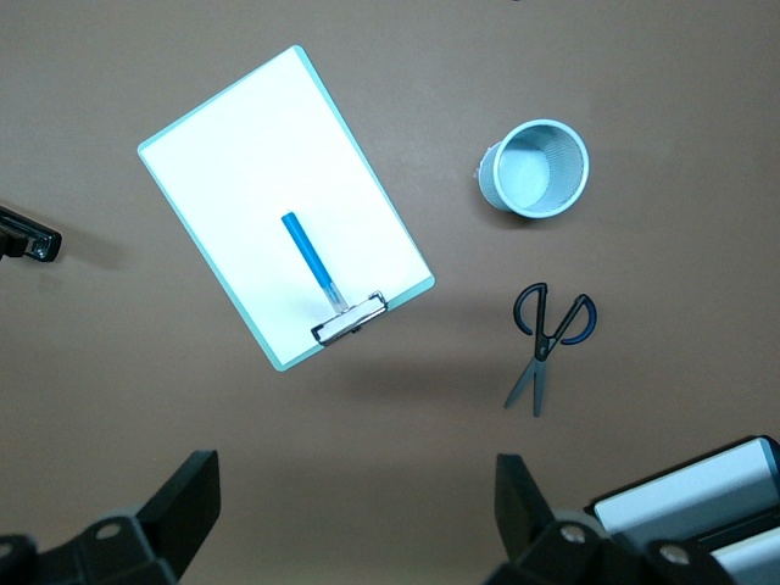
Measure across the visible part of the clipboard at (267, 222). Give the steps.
Actual size ~ 22.0 cm
Opposite edges: (206, 260), (367, 163)
Apparent size = sqrt((367 - 206)**2 + (260 - 163)**2) = 188 px
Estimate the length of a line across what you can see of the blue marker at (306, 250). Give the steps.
Actual size ~ 12.8 cm
Opposite edges: (286, 214), (342, 311)
Apparent size = sqrt((342 - 286)**2 + (311 - 214)**2) = 112 px
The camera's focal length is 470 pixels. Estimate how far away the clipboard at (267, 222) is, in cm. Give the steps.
Depth = focal length * actual size / apparent size = 470 * 22.0 / 188 = 55.0 cm
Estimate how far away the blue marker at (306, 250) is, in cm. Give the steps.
Depth = focal length * actual size / apparent size = 470 * 12.8 / 112 = 53.7 cm
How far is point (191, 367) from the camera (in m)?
0.578
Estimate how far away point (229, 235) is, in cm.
55.0
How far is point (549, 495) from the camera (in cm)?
59.1
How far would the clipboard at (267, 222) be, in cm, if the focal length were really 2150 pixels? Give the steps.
Depth = focal length * actual size / apparent size = 2150 * 22.0 / 188 = 251.6 cm
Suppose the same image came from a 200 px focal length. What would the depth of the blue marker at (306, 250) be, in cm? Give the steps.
Depth = focal length * actual size / apparent size = 200 * 12.8 / 112 = 22.9 cm
